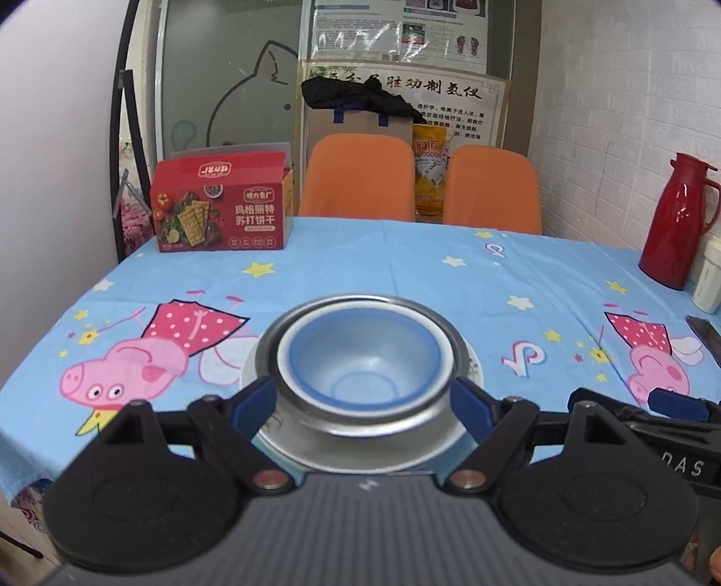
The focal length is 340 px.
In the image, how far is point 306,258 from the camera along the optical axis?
48.1 centimetres

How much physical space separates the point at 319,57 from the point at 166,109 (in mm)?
817

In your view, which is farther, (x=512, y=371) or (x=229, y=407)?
(x=512, y=371)

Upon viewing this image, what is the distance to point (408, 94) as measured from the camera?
1252mm

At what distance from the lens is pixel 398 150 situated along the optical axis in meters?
0.964

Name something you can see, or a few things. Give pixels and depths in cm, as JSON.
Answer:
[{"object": "blue tablecloth", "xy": [406, 262], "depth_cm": 49.1}]

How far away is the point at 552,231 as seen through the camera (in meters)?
1.184

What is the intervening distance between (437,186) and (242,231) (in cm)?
104.3

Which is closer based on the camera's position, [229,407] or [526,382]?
[229,407]

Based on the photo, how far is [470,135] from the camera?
1.342m

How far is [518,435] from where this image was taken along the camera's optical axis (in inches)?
2.98

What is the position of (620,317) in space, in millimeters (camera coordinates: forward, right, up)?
(393, 363, -26)

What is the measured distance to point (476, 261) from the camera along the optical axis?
0.516 meters

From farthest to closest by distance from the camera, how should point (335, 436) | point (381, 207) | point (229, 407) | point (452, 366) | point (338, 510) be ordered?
point (381, 207)
point (452, 366)
point (335, 436)
point (229, 407)
point (338, 510)

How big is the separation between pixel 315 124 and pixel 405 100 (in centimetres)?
41.9

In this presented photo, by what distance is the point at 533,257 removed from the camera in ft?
1.800

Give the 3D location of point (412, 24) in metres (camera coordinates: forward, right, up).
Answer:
(1.070, 0.169, 1.180)

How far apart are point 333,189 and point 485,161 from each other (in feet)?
1.684
